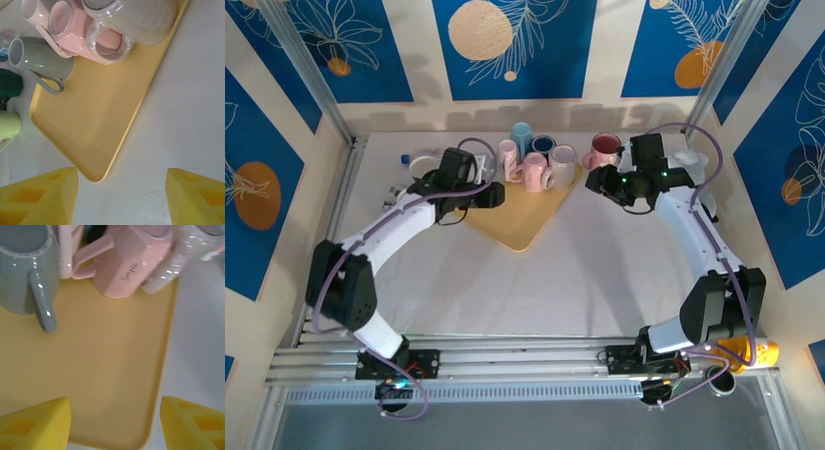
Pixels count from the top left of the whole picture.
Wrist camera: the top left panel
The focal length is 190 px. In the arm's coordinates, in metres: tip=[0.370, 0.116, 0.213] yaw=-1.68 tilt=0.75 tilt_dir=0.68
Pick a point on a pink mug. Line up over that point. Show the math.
Pink mug: pixel (67, 20)
Going straight down, the gripper lands at: (203, 137)
Offset right in the picture ≈ -0.141 m
Offset up in the picture ≈ 0.151 m
Picture right, in the arm's axes = (cos(yaw), sin(yaw)) = (cos(-1.68), sin(-1.68)) = (-0.109, -0.994)
Picture up, in the arm's axes = (-sin(yaw), cos(yaw)) = (0.994, -0.109)
Move = offset right * picture right + offset up * picture up = -0.141 * (-0.109, -0.994) + 0.151 * (0.994, -0.109) = (0.165, 0.124) m
Target = tip + move = (0.370, 0.116) + (0.165, 0.124) = (0.535, 0.240) m
Length of the move = sqrt(0.165^2 + 0.124^2) = 0.206 m
Lined up to begin with (within 0.02 m)? 0.206 >= 0.02, so no
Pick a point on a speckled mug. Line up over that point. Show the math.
Speckled mug: pixel (135, 14)
Going straight down, the gripper lands at: (203, 137)
Offset right in the picture ≈ -0.054 m
Offset up in the picture ≈ 0.144 m
Picture right, in the arm's axes = (cos(yaw), sin(yaw)) = (cos(-1.68), sin(-1.68)) = (-0.109, -0.994)
Picture up, in the arm's axes = (-sin(yaw), cos(yaw)) = (0.994, -0.109)
Move = offset right * picture right + offset up * picture up = -0.054 * (-0.109, -0.994) + 0.144 * (0.994, -0.109) = (0.149, 0.038) m
Target = tip + move = (0.370, 0.116) + (0.149, 0.038) = (0.519, 0.154) m
Length of the move = sqrt(0.149^2 + 0.038^2) = 0.154 m
Lined up to begin with (within 0.02 m)? 0.154 >= 0.02, so no
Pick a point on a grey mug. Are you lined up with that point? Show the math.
Grey mug: pixel (42, 59)
Going straight down, the gripper lands at: (203, 137)
Offset right in the picture ≈ -0.258 m
Offset up in the picture ≈ 0.130 m
Picture right, in the arm's axes = (cos(yaw), sin(yaw)) = (cos(-1.68), sin(-1.68)) = (-0.109, -0.994)
Picture up, in the arm's axes = (-sin(yaw), cos(yaw)) = (0.994, -0.109)
Move = offset right * picture right + offset up * picture up = -0.258 * (-0.109, -0.994) + 0.130 * (0.994, -0.109) = (0.157, 0.242) m
Target = tip + move = (0.370, 0.116) + (0.157, 0.242) = (0.527, 0.358) m
Length of the move = sqrt(0.157^2 + 0.242^2) = 0.288 m
Lined up (within 0.02 m)? 0.288 >= 0.02, so no
